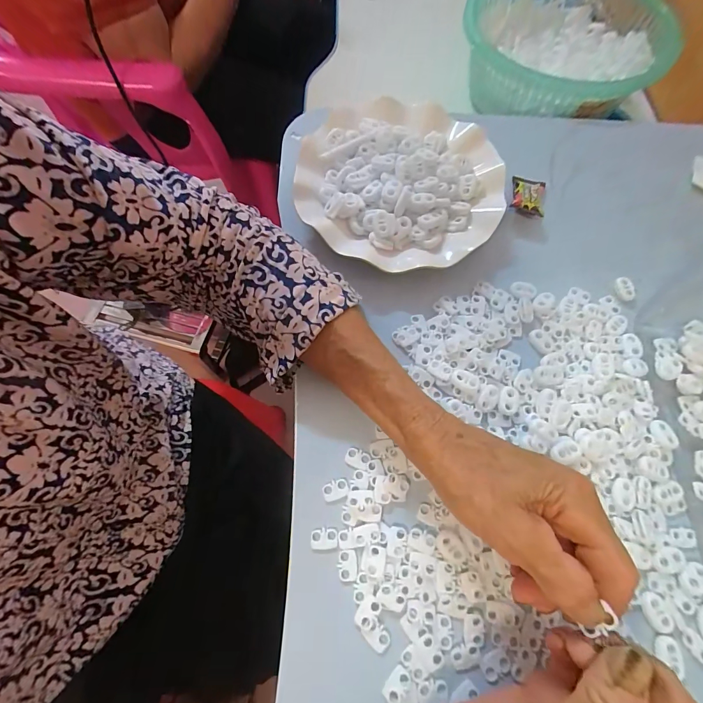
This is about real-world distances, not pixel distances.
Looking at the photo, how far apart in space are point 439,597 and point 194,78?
1.350 m

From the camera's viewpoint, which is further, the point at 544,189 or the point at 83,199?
the point at 544,189

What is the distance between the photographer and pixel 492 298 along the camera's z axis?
30.7 centimetres

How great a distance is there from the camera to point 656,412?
10.85 inches

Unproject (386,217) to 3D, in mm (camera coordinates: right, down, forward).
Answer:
(29, -112, 298)

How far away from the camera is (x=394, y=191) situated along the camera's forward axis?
0.304 meters

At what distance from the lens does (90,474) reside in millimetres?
250

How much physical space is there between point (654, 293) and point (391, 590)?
12.74 inches

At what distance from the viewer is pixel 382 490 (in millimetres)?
249

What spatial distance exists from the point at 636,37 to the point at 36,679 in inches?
33.18

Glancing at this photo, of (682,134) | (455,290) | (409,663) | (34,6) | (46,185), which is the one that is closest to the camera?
(46,185)

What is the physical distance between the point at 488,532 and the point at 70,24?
82.0cm

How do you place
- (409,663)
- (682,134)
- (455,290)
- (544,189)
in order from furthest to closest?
1. (682,134)
2. (544,189)
3. (455,290)
4. (409,663)

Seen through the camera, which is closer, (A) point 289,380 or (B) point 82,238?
(B) point 82,238

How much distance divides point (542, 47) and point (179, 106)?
21.98 inches

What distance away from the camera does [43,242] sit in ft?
0.567

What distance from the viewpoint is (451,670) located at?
0.714ft

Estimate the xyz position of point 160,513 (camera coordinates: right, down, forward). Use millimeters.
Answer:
(-171, 145, 321)

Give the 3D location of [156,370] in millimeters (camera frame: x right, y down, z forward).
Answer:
(-207, 21, 380)

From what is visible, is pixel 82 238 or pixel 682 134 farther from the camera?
pixel 682 134

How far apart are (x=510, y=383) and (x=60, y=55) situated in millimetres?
809

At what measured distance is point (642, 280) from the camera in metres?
0.317

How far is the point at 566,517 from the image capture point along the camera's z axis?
0.586 feet
